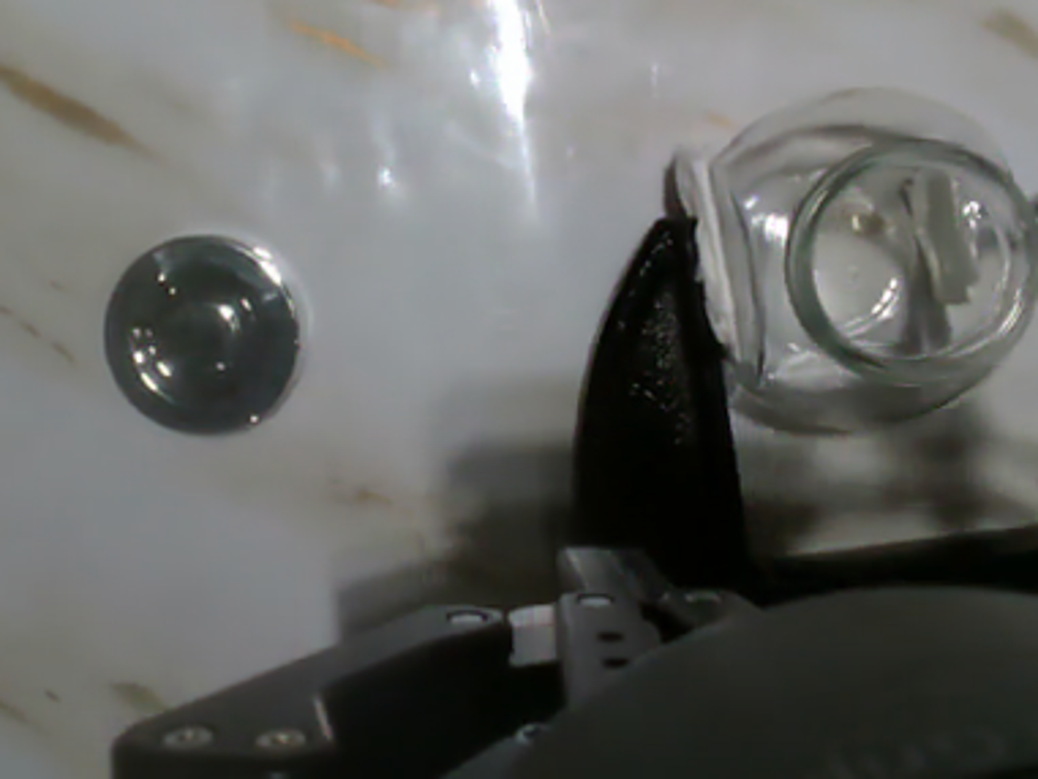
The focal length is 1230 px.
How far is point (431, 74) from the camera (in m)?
0.34
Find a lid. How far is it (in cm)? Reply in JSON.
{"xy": [202, 333], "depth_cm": 34.1}
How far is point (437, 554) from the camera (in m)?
0.34
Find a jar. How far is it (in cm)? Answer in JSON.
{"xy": [886, 265], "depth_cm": 32.9}
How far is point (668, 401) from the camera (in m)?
0.32
